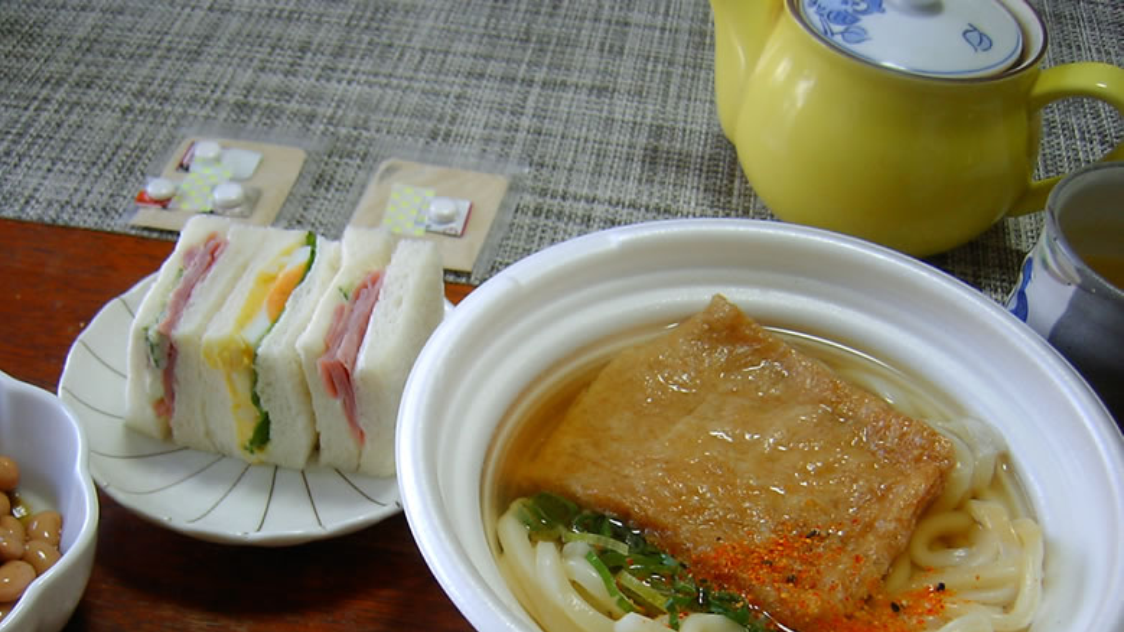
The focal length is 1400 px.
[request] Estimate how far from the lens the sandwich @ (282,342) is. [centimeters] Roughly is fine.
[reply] 39 cm
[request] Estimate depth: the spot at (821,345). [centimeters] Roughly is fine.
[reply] 37 cm
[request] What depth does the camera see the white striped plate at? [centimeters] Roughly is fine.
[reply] 40 cm
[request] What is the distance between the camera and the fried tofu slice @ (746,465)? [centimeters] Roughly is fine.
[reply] 35 cm
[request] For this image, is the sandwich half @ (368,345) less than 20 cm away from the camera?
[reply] no
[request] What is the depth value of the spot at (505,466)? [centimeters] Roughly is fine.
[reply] 36 cm
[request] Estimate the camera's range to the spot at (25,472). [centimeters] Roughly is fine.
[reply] 38 cm
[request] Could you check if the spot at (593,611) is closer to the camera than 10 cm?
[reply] no
